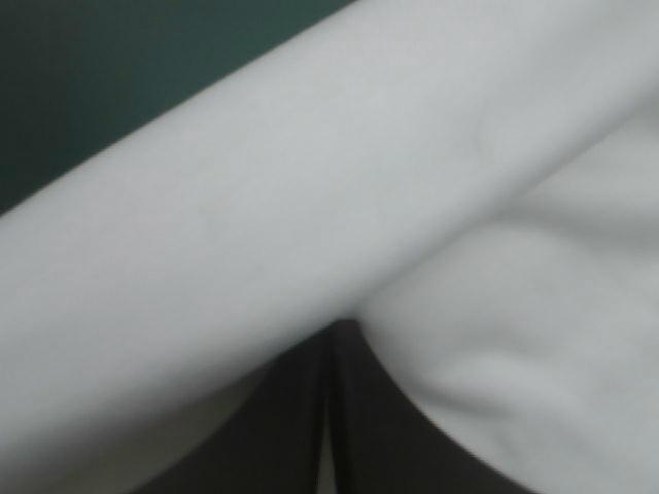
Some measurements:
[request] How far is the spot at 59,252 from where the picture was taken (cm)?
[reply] About 8.7 centimetres from the camera.
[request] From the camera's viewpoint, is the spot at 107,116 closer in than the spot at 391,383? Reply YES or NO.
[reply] NO
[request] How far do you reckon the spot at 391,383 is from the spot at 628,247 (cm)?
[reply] Roughly 7.7 centimetres in a straight line.
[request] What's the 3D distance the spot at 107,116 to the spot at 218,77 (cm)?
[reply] I'd say 2.6 centimetres.
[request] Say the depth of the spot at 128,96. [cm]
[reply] About 11.3 centimetres.
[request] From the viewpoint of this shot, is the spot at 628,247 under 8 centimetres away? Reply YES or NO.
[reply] NO
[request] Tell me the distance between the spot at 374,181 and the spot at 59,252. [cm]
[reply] About 5.7 centimetres, straight-line.
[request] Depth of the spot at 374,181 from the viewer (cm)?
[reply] That's 9.7 centimetres.
